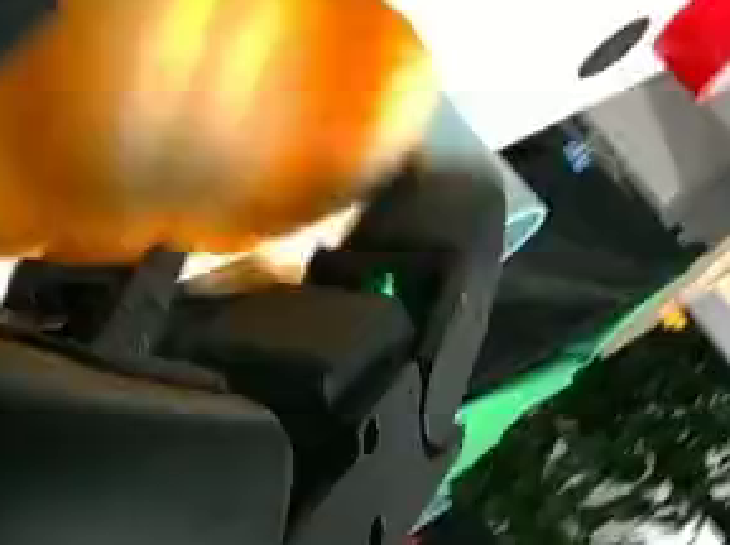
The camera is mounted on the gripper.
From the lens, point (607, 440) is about four hundred fourteen centimetres away.
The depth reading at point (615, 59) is sixty-three centimetres.
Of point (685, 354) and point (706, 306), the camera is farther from point (685, 354).
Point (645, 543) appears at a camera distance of four hundred eighteen centimetres.
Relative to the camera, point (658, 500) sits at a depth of four hundred sixteen centimetres.
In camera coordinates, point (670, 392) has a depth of four hundred nine centimetres.
